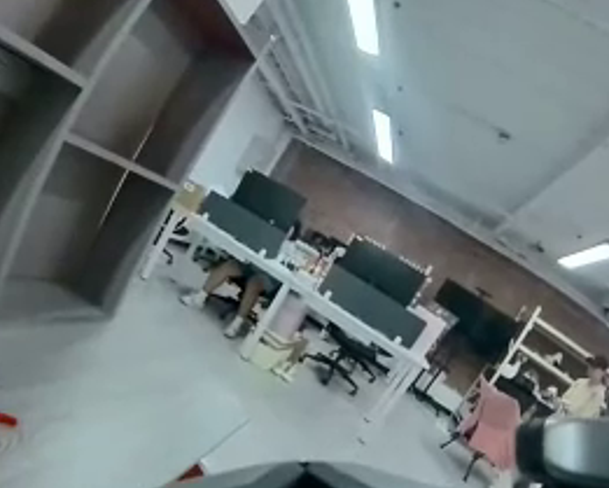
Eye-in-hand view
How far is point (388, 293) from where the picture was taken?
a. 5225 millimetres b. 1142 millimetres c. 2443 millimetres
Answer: c
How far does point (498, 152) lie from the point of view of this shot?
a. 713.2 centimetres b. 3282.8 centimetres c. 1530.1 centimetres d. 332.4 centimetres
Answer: d
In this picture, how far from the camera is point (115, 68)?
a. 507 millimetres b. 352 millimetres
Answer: a
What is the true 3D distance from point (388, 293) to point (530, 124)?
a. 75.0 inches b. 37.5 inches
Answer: a
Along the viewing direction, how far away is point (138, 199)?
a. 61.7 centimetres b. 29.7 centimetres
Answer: a
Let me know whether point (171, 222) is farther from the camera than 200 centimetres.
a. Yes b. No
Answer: a
